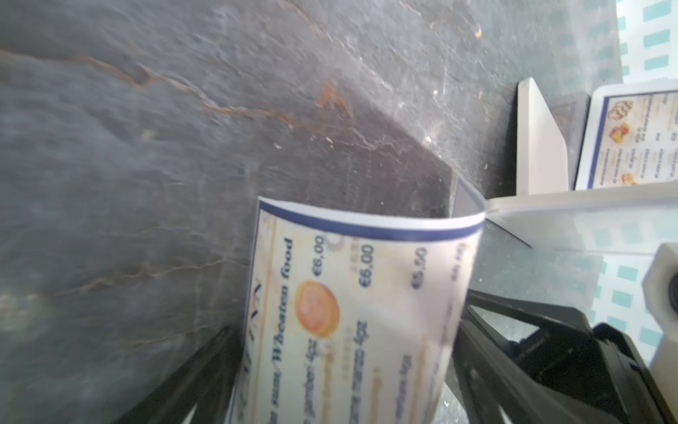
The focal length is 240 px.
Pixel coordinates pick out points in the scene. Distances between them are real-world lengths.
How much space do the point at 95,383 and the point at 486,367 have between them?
12.0 centimetres

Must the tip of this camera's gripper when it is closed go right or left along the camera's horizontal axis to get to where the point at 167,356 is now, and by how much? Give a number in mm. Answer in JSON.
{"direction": "left", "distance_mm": 61}

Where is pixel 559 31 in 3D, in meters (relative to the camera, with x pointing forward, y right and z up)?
(0.246, 0.227, 0.170)

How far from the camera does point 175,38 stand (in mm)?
75

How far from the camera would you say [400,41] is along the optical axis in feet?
0.416

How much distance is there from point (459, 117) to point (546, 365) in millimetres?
171

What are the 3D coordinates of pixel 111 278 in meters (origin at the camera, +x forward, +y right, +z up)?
(0.072, -0.070, -0.021)

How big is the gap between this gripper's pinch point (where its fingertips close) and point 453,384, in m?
0.097

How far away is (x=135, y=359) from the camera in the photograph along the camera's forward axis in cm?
7.8

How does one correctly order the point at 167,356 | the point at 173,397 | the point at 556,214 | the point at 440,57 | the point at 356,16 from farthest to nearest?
1. the point at 556,214
2. the point at 440,57
3. the point at 356,16
4. the point at 167,356
5. the point at 173,397

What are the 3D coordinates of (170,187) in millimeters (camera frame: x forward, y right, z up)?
(78, -56, 6)

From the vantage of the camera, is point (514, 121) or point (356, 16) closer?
point (356, 16)

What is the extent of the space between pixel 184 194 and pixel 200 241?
17 mm

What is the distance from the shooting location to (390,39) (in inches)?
4.84

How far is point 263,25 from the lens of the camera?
88 millimetres

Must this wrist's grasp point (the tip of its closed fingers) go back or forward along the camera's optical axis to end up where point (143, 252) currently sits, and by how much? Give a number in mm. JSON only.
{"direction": "back", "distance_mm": 20}

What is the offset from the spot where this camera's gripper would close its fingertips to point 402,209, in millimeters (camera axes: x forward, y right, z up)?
(47, 36, 49)

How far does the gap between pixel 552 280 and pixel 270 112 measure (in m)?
0.433

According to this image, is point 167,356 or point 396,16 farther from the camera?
point 396,16

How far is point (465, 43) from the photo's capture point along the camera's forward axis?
6.24 inches

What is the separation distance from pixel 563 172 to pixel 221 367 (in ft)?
1.228

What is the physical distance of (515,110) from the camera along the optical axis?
21.1cm

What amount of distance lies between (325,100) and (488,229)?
183mm

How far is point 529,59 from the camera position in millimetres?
215

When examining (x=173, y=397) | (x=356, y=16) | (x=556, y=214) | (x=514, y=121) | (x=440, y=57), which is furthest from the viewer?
(x=514, y=121)

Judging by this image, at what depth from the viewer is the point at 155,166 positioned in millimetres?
75

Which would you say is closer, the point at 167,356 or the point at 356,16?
the point at 167,356
